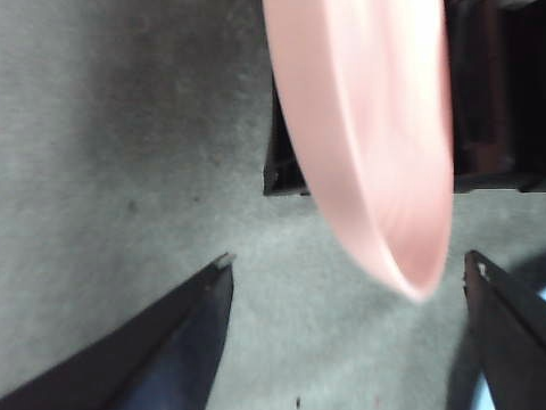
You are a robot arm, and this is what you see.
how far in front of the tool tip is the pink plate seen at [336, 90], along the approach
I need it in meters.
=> 0.015 m
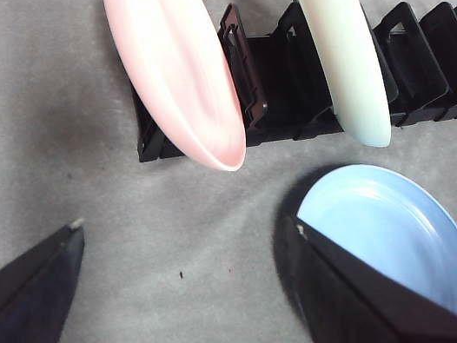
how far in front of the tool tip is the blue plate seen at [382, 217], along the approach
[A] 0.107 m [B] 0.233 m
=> B
